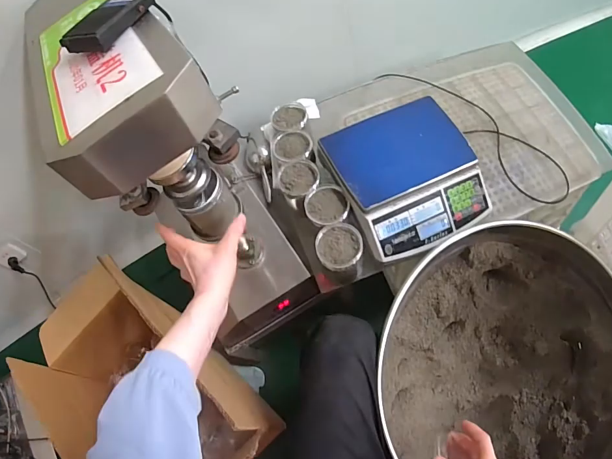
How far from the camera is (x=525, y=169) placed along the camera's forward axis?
860 millimetres

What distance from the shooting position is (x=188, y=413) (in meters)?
0.399

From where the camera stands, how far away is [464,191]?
754mm

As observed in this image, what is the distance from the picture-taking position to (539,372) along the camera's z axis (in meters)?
0.685

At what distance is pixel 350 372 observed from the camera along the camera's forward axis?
543mm

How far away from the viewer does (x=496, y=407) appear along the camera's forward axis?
74.6 cm

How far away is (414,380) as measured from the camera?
0.802 m

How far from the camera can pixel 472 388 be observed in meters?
0.789
